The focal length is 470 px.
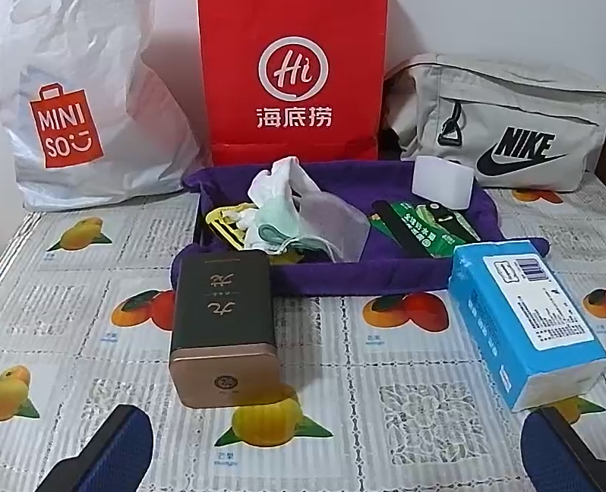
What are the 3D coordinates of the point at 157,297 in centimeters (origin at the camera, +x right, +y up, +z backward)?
(-14.6, -4.9, -44.8)

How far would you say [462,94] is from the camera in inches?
22.63

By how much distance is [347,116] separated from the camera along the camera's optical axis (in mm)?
587

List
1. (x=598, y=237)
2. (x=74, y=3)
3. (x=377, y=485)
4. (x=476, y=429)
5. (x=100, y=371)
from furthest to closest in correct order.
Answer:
(x=598, y=237), (x=74, y=3), (x=100, y=371), (x=476, y=429), (x=377, y=485)

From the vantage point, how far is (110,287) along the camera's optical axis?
1.516ft

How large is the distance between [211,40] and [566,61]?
0.580 metres

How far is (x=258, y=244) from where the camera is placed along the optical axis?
17.75 inches

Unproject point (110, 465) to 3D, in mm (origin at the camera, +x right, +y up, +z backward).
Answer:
(-43, -47, -88)

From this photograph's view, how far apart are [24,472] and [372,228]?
0.441m

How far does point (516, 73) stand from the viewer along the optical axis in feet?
1.905

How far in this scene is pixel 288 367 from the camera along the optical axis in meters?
0.386

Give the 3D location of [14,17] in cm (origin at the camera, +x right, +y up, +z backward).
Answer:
(-32.9, 26.2, -40.7)

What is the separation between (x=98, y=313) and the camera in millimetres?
431

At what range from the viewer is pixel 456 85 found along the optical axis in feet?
1.883

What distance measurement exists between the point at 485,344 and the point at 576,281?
0.190m

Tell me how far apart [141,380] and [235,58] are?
38.6 centimetres

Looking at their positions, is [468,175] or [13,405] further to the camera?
[468,175]

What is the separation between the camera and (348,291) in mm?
445

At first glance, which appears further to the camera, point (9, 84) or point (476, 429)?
point (9, 84)

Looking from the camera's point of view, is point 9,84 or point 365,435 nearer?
point 365,435

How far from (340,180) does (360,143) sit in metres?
0.058

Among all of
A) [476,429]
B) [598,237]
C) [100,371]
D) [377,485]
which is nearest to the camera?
[377,485]

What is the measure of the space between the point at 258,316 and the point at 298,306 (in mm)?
98
